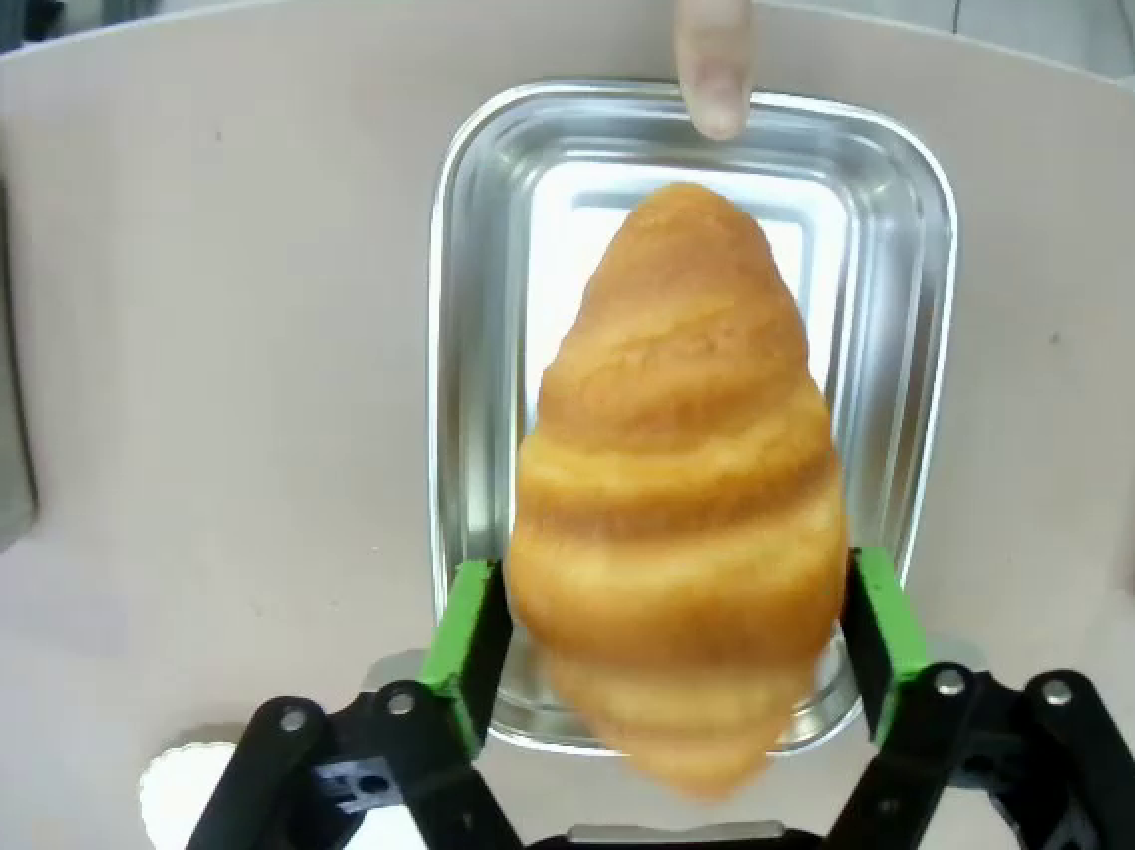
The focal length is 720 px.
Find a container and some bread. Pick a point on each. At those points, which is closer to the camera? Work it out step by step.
Container: at (896, 294), depth: about 19.2 cm
Bread: at (679, 481), depth: about 11.4 cm
Depths: 11.4 < 19.2
Answer: bread
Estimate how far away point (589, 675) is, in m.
0.118
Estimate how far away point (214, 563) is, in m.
0.246
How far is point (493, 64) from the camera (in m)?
0.204
